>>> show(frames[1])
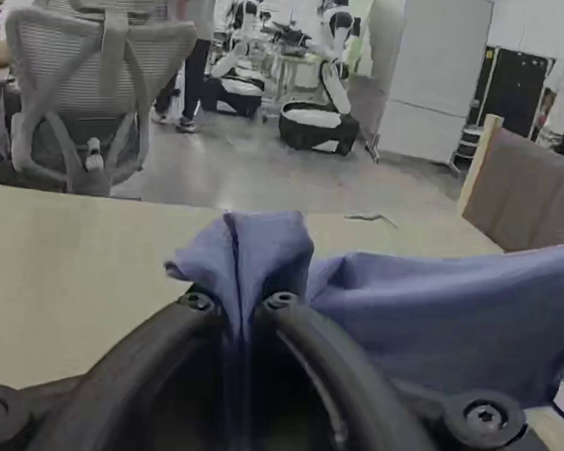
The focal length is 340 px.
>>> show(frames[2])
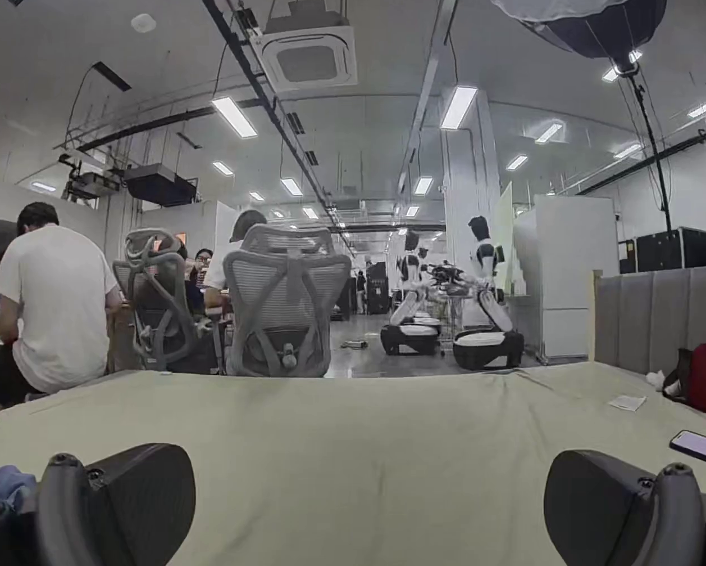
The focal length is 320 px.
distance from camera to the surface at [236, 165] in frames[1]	8 feet
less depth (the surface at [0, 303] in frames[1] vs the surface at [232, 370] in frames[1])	the surface at [232, 370] in frames[1]
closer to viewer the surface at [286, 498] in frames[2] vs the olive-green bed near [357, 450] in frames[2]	the surface at [286, 498] in frames[2]
